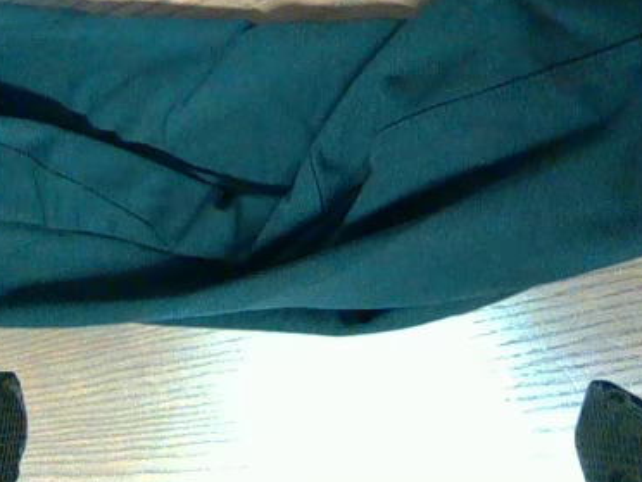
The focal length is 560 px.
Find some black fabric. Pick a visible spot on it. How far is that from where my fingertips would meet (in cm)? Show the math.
Where the fingertips would meet: at (301, 423), depth ≈ 9.5 cm
Black fabric: at (62, 168), depth ≈ 28.4 cm
Forward = object depth − fingertip depth = 28.4 − 9.5 = 18.9 cm
Right of the fingertips ≈ -12.1 cm
Down from the fingertips ≈ -6.0 cm
Total distance = √(forward² + right² + down²) = √(18.9² + (-12.1)² + (-6.0)²) = 23.2 cm
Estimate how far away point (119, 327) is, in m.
0.302
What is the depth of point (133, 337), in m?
0.300
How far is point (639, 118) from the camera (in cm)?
20.9
